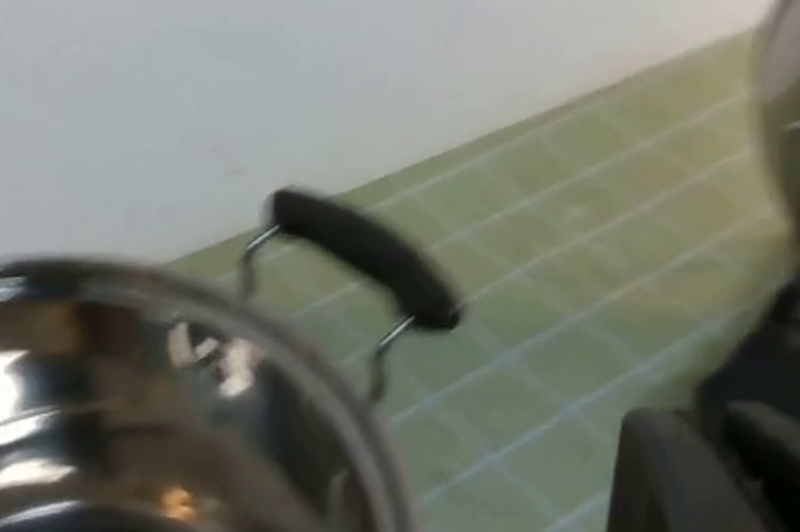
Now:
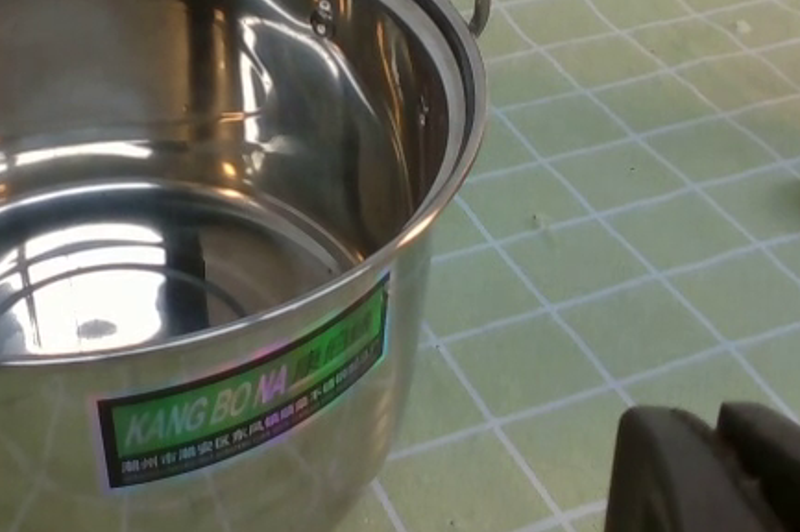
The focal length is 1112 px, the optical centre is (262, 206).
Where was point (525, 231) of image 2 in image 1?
[435, 489]
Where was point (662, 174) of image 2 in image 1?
[539, 398]
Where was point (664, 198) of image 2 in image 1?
[547, 427]
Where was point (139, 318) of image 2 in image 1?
out of view
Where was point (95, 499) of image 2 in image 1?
out of view
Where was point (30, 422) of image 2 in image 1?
out of view
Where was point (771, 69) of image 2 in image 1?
[606, 256]
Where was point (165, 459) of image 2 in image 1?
out of view
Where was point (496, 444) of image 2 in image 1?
out of view
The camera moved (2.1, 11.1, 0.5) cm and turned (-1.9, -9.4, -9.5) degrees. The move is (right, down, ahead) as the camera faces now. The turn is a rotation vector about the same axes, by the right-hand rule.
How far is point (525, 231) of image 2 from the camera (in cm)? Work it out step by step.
Same point in image 1: (435, 489)
Lens distortion: small
With the camera's turn undone = (435, 489) rotated by (1.9, 9.4, 9.5) degrees = (577, 500)
Parallax in y = 500 - 231 = 269 px
Pixels from centre = 500 - 206 = 294 px
Depth = (focal length × move down - pixels from centre × move ahead) / parallax = (1112 × 11.1 - 294 × 0.5) / 269 = (12343.2 - 147) / 269 = 12196.2 / 269 = 45.3 cm
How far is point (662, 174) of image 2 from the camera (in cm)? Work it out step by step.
Same point in image 1: (539, 398)
Lens distortion: small
With the camera's turn undone = (539, 398) rotated by (1.9, 9.4, 9.5) degrees = (705, 430)
Parallax in y = 430 - 174 = 256 px
Pixels from centre = 430 - 206 = 224 px
Depth = (focal length × move down - pixels from centre × move ahead) / parallax = (1112 × 11.1 - 224 × 0.5) / 256 = (12343.2 - 112) / 256 = 12231.2 / 256 = 47.8 cm
